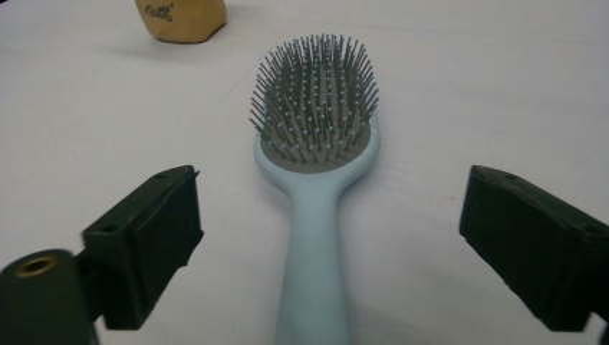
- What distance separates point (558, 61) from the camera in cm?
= 21.7
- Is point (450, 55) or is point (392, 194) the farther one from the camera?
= point (450, 55)
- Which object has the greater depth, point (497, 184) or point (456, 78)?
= point (456, 78)
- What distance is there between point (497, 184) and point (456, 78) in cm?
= 16.6
